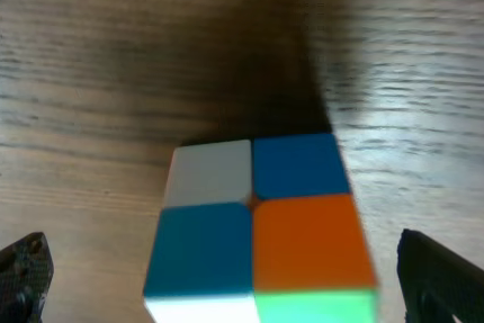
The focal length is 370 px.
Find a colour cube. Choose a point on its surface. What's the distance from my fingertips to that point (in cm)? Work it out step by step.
Where the fingertips would meet: pixel (214, 253), depth: about 9.5 cm
Colour cube: pixel (261, 260), depth: about 8.0 cm
Ahead = object depth - fingertip depth = 8.0 - 9.5 = -1.5 cm
Right of the fingertips: about 1.0 cm
Down from the fingertips: about -0.4 cm
Total distance = sqrt(ahead^2 + right^2 + down^2) = sqrt((-1.5)^2 + 1.0^2 + (-0.4)^2) = 1.8 cm
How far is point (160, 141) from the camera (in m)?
0.117
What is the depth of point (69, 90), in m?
0.108
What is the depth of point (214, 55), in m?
0.098
